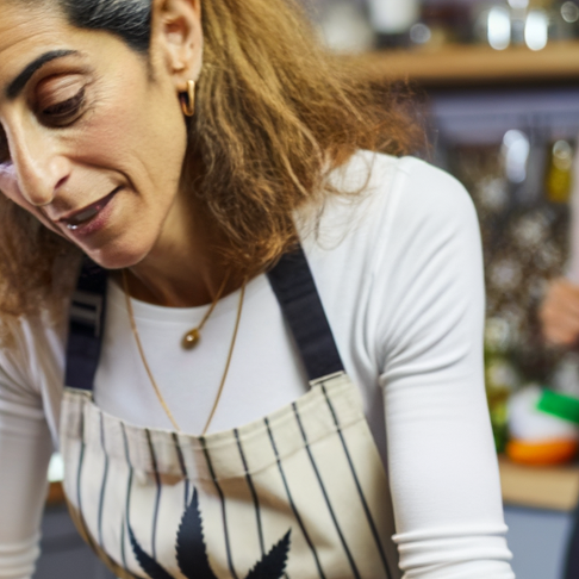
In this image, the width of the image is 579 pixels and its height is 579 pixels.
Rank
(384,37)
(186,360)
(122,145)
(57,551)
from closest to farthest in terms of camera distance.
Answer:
(122,145)
(186,360)
(57,551)
(384,37)

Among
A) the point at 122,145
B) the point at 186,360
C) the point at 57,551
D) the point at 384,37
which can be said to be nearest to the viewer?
the point at 122,145

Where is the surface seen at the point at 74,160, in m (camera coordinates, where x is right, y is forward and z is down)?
(-0.16, 1.07, -0.10)

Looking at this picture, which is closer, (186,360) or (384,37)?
(186,360)

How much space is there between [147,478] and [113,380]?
0.32 feet

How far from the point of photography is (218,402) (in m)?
1.29

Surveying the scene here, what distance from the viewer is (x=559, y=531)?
8.95 ft

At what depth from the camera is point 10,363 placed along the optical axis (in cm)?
137

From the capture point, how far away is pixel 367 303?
1.23 meters

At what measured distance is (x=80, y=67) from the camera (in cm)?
106

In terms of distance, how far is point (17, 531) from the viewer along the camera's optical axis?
1.37 m

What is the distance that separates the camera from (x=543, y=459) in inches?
114

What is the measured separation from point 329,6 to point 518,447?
111 centimetres

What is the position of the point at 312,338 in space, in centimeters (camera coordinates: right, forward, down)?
(2, 125, 4)

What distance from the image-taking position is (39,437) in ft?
4.60

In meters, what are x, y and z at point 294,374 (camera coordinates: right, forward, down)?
(0.00, 1.27, 0.08)

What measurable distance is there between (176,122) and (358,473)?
341 millimetres

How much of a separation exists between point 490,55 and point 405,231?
6.39 feet

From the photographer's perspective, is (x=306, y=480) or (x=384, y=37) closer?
(x=306, y=480)

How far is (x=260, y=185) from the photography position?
4.03 feet

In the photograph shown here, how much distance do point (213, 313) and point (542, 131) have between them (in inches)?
83.2

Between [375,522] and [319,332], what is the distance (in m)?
0.18

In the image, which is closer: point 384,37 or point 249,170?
point 249,170
